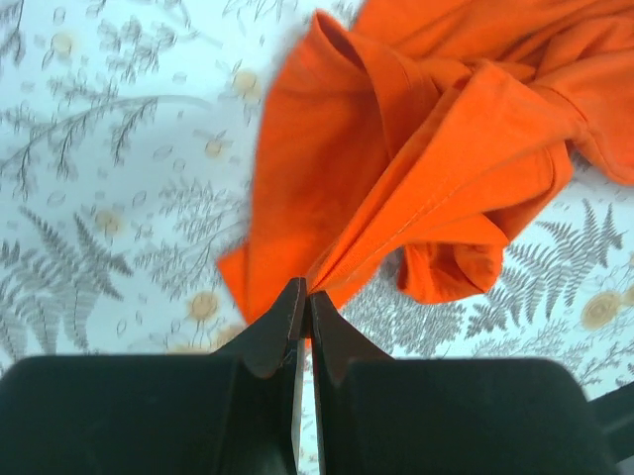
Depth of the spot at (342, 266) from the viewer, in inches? 5.5in
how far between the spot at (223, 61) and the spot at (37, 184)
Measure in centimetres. 12.6cm
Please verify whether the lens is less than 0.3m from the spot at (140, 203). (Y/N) Y
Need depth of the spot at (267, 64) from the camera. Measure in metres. 0.220m
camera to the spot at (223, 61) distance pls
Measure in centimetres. 21.5cm
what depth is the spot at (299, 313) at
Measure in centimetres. 10.7cm
